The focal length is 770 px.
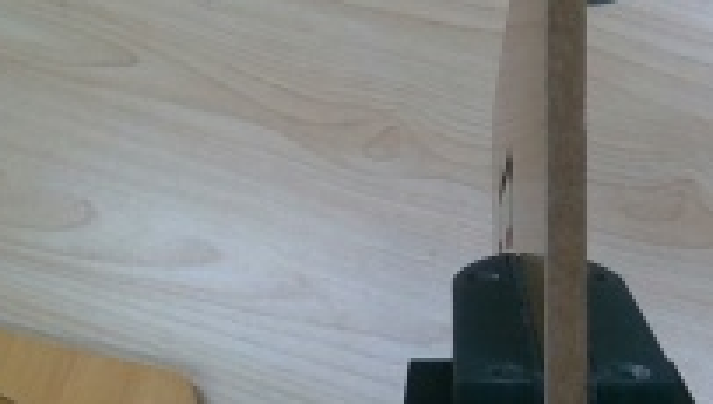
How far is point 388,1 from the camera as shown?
304 millimetres

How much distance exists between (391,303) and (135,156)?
0.112 metres

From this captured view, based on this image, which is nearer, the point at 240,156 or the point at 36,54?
the point at 240,156

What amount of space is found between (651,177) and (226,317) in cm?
15.0

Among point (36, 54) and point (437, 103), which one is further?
point (36, 54)

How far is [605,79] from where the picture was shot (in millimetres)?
272

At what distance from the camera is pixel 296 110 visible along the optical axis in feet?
0.949

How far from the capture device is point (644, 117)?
0.861ft

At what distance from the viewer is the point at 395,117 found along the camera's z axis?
28.1 cm

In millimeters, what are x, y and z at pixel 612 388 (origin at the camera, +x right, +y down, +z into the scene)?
(27, 20, 77)

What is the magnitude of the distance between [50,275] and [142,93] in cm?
7.6

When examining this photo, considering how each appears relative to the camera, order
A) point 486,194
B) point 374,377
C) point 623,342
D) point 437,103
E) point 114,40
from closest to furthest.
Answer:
point 623,342 → point 374,377 → point 486,194 → point 437,103 → point 114,40

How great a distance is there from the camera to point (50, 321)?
0.269 m

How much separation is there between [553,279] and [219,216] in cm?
21.3

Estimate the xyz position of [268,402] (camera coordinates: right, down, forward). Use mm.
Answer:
(-27, 63, 242)

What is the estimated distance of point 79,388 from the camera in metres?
0.249

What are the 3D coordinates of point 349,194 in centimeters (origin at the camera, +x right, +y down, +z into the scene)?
(-0.1, -0.2, 27.0)

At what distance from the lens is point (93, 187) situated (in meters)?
0.290

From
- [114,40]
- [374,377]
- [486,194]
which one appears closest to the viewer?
[374,377]

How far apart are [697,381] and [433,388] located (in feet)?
0.527

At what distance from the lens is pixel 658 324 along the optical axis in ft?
0.750

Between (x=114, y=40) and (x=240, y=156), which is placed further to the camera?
(x=114, y=40)

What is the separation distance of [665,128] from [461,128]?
0.072 metres
